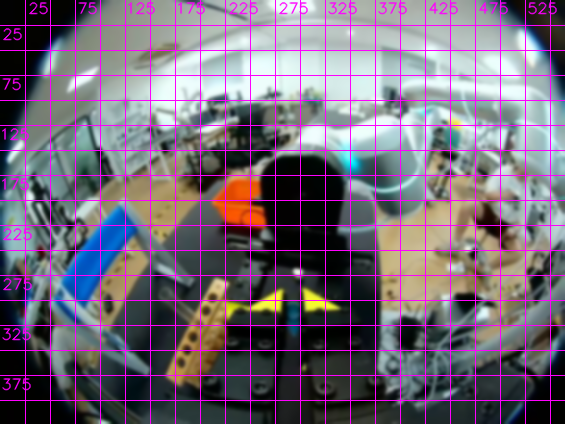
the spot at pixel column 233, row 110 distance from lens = 4.35 m.
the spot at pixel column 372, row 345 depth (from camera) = 0.30 m.
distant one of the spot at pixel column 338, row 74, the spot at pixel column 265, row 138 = The spot at pixel column 338, row 74.
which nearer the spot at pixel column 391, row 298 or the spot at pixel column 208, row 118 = The spot at pixel column 391, row 298.
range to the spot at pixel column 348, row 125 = 1.60 m.
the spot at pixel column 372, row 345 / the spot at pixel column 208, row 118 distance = 2.63 m.
